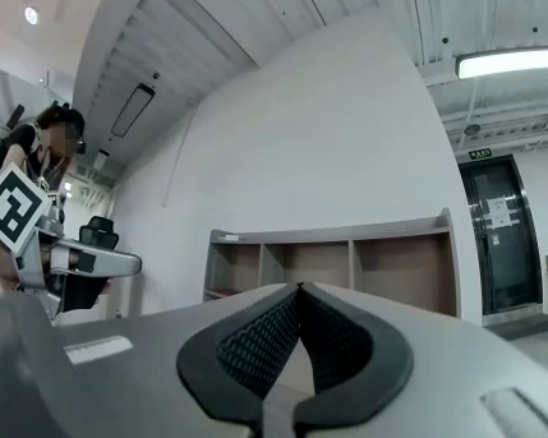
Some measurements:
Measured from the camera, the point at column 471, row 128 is 131.4 cm away.
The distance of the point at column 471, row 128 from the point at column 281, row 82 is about 216.1 cm.
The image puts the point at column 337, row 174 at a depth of 69.8 cm.
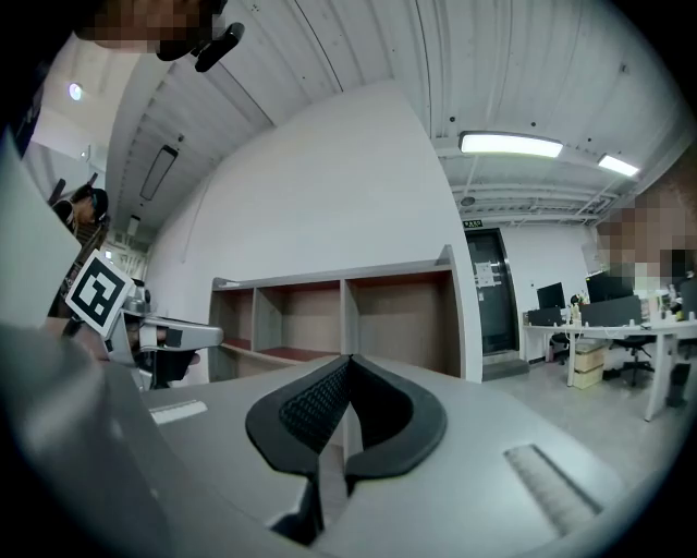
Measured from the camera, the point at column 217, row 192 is 115.5 cm away.
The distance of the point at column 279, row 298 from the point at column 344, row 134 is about 90.5 cm.
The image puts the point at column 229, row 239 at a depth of 84.4 cm.
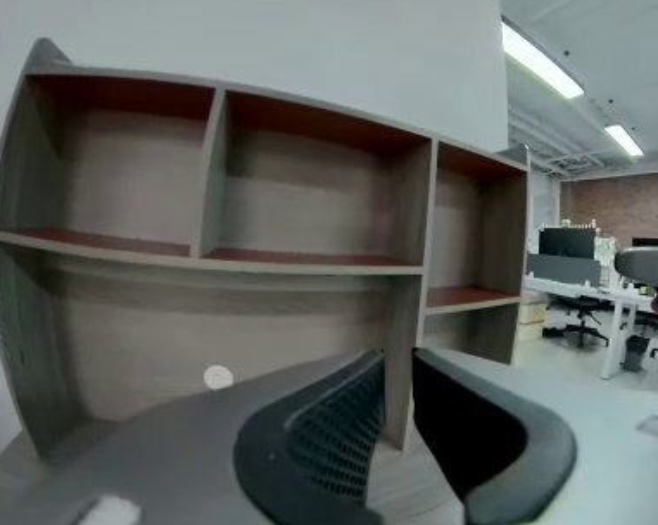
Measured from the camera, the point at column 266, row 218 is 43.5 cm away.
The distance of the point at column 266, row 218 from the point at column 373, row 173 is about 21.3 cm.
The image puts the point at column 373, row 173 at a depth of 46.8 cm.
